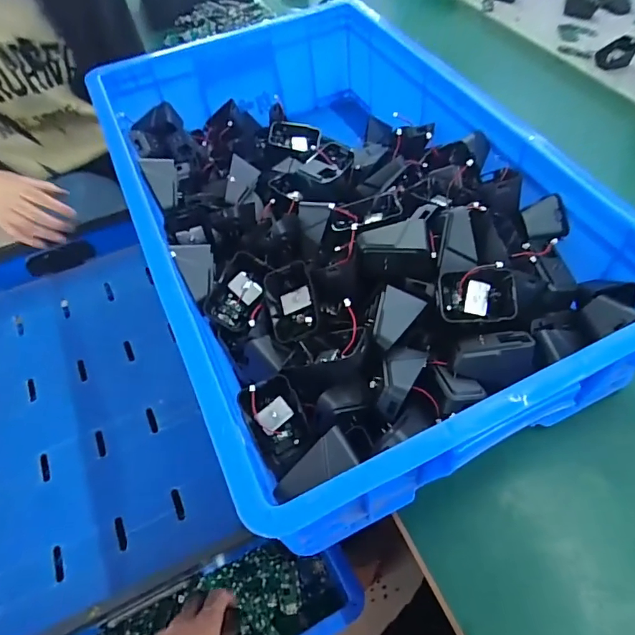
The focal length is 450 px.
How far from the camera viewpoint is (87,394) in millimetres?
692

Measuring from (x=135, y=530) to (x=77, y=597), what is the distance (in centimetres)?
8.7

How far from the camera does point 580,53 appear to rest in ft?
2.87

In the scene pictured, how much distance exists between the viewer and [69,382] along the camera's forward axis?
70.9 cm

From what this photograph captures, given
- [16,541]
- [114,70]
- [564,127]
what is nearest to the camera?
[16,541]

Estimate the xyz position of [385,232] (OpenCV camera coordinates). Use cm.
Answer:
(6.5, -7.6, 42.0)

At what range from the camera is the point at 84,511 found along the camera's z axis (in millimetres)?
582

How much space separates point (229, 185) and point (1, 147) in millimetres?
603

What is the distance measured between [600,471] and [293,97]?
2.225ft

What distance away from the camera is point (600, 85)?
89.1 centimetres

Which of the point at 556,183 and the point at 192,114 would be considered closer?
the point at 556,183

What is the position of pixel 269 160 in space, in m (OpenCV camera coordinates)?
(-0.066, -0.222, 0.671)

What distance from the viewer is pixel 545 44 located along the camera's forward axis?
93.1cm

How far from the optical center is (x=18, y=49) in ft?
2.65

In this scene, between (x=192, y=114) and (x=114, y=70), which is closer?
(x=114, y=70)

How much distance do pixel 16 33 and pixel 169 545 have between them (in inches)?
32.77

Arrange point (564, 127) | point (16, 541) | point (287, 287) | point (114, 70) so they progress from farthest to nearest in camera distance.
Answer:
point (564, 127) → point (114, 70) → point (16, 541) → point (287, 287)

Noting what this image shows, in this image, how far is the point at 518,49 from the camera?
3.317 ft

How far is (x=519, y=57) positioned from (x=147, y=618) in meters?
1.25

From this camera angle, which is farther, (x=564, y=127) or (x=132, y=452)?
(x=564, y=127)

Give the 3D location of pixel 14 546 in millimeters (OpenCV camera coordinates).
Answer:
(-368, 283, 556)

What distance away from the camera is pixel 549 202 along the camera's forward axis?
439 millimetres

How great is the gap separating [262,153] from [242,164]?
3.04 inches
